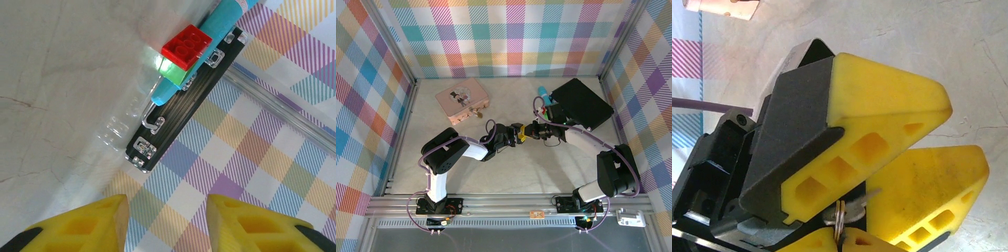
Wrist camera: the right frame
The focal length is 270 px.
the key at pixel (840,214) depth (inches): 3.5
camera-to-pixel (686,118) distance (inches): 26.7
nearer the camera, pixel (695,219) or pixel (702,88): pixel (695,219)
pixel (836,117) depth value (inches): 2.8
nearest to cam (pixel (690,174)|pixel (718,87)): pixel (690,174)
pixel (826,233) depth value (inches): 3.3
